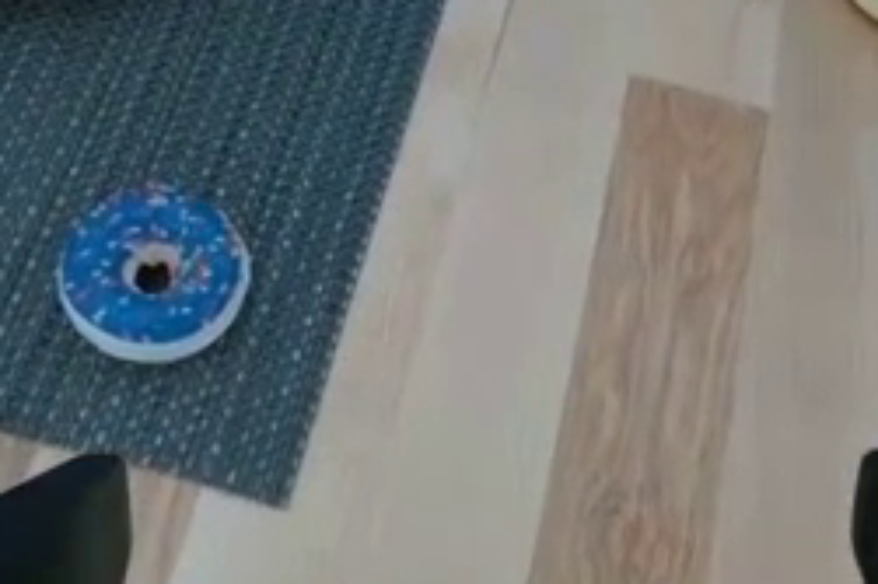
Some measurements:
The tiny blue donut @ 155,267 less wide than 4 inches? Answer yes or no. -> Yes
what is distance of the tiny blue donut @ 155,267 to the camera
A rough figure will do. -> The image puts the tiny blue donut @ 155,267 at a depth of 12 inches.
